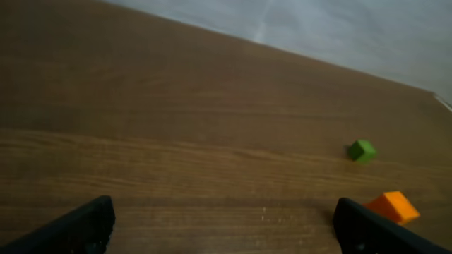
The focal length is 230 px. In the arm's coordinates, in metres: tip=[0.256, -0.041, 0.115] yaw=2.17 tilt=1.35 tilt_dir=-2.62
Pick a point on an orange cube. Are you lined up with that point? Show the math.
Orange cube: pixel (391, 205)
Going straight down, the gripper lands: below the image
Error right in the image ≈ 0.188 m
Error up in the image ≈ 0.078 m
Image right, in the arm's axes = (cos(yaw), sin(yaw)) = (cos(2.17), sin(2.17)) = (-0.564, 0.826)
Image up, in the arm's axes = (-sin(yaw), cos(yaw)) = (-0.826, -0.564)
Move = error right × image right + error up × image up = 0.188 × (-0.564, 0.826) + 0.078 × (-0.826, -0.564) = (-0.170, 0.111) m
Target = tip + move = (0.256, -0.041) + (-0.170, 0.111) = (0.086, 0.070) m
Distance to move = √((-0.170)² + 0.111²) = 0.203 m
Lined up (within 0.02 m)? 0.203 ≥ 0.02, so no
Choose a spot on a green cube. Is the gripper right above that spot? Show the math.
Green cube: pixel (361, 150)
Going straight down, the gripper lands: below the image
Error right in the image ≈ 0.260 m
Error up in the image ≈ 0.219 m
Image right, in the arm's axes = (cos(yaw), sin(yaw)) = (cos(2.17), sin(2.17)) = (-0.564, 0.826)
Image up, in the arm's axes = (-sin(yaw), cos(yaw)) = (-0.826, -0.564)
Move = error right × image right + error up × image up = 0.260 × (-0.564, 0.826) + 0.219 × (-0.826, -0.564) = (-0.328, 0.091) m
Target = tip + move = (0.256, -0.041) + (-0.328, 0.091) = (-0.072, 0.050) m
Distance to move = √((-0.328)² + 0.091²) = 0.340 m
Lined up (within 0.02 m)? 0.340 ≥ 0.02, so no
